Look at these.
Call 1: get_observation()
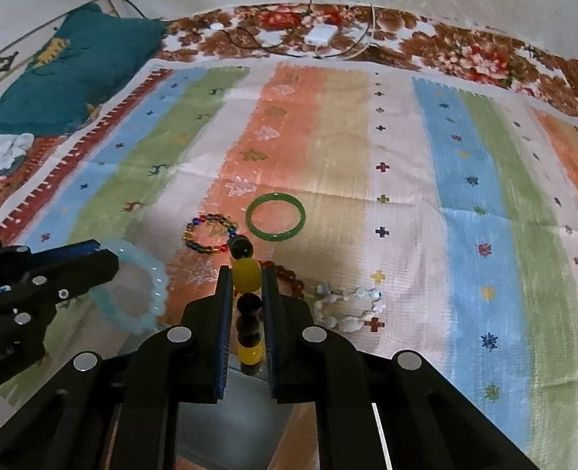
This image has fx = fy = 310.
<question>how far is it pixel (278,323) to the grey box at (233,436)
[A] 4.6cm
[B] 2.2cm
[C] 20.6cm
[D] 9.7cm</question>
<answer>C</answer>
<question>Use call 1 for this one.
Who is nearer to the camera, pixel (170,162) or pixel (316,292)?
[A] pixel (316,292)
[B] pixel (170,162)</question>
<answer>A</answer>
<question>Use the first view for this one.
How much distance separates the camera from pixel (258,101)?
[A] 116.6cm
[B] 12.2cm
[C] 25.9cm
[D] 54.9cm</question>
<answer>D</answer>
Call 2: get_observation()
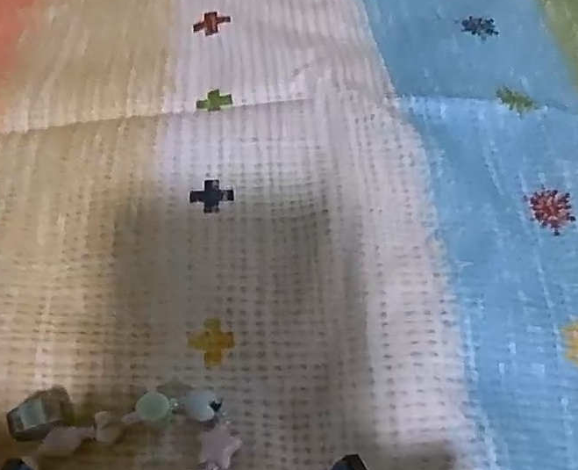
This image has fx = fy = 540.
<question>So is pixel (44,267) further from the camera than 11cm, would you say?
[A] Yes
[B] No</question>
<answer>A</answer>
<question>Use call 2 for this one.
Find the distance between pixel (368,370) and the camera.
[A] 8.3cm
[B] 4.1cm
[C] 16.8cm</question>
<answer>C</answer>
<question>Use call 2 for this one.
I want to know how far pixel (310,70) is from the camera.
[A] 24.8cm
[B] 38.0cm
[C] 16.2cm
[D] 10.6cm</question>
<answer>A</answer>
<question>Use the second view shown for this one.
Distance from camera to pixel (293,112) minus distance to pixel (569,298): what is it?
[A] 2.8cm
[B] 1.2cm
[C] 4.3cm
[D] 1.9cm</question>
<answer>C</answer>
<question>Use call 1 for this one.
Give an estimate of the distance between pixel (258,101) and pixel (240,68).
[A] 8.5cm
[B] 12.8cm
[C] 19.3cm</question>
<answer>C</answer>
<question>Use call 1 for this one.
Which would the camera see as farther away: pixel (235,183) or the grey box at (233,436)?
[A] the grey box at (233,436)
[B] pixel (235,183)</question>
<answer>B</answer>
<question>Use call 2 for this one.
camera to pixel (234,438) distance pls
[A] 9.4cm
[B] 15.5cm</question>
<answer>B</answer>
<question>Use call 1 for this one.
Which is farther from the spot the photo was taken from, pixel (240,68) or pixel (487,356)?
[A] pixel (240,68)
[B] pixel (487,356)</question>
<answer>A</answer>
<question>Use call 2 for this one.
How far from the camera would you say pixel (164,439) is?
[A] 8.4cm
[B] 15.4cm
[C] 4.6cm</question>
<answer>B</answer>
